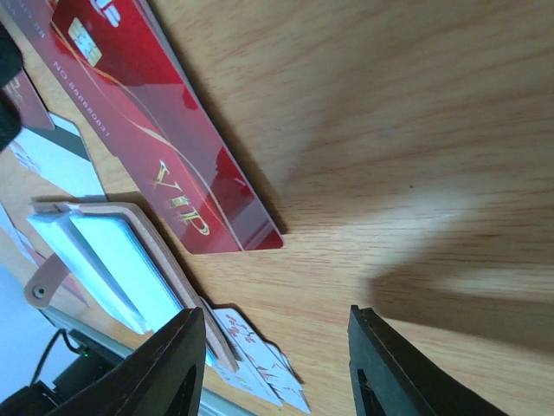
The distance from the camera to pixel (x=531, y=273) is 6.4 cm.
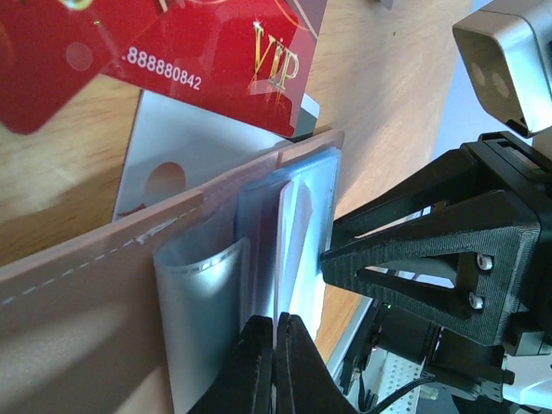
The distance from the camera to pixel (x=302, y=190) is 12.9 cm.
